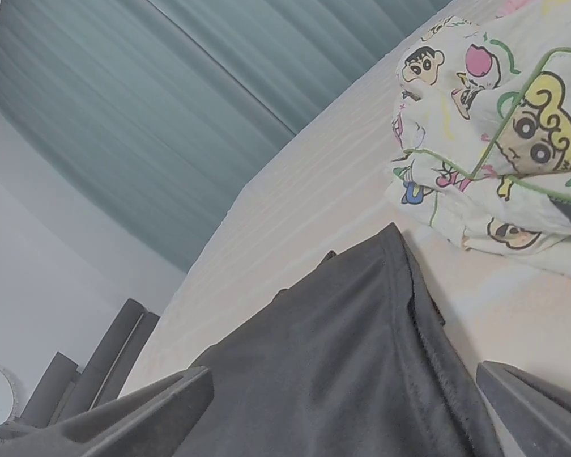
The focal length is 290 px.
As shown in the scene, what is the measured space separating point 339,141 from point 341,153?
0.303 ft

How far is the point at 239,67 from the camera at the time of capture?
1500 millimetres

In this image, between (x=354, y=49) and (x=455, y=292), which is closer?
(x=455, y=292)

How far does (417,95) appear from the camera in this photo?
0.764 feet

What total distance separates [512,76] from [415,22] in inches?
58.80

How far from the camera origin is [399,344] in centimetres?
13.4

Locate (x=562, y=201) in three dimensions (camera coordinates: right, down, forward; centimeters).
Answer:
(10.3, -1.0, 8.0)

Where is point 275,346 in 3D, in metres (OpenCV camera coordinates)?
(-0.009, 0.090, 0.218)

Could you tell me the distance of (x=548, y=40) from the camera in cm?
7.8

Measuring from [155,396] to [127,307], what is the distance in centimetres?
245.9

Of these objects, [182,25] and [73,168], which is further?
[73,168]

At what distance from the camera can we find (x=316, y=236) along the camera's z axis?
35.9 cm

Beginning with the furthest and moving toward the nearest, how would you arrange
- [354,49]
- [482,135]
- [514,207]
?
[354,49]
[482,135]
[514,207]

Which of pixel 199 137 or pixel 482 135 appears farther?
pixel 199 137

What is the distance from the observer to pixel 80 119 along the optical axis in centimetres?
189.3

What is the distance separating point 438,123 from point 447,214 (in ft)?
0.211

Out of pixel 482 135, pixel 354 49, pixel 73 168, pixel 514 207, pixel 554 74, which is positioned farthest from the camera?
pixel 73 168

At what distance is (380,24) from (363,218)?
141.0cm

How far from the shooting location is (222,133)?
1.778 meters

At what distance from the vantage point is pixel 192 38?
4.735 feet

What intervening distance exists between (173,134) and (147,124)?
7.93 inches

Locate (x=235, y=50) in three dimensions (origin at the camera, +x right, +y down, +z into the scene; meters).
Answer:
(-0.294, -0.944, 1.448)

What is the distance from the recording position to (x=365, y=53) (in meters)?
1.320
